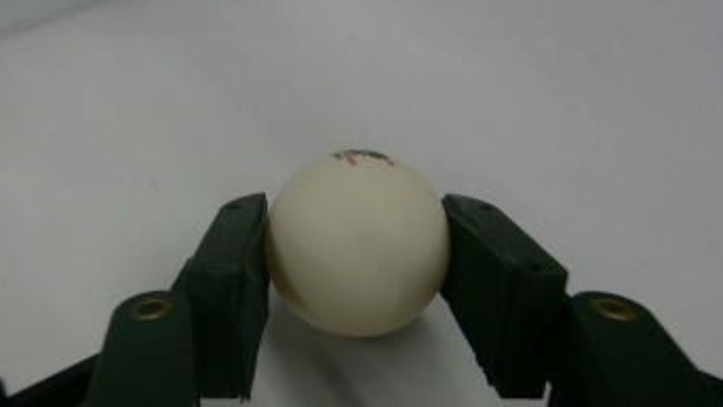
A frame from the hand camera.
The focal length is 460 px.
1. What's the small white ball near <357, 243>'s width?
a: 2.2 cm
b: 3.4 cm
b
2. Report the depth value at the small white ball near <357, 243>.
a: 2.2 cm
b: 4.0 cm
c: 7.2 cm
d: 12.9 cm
c
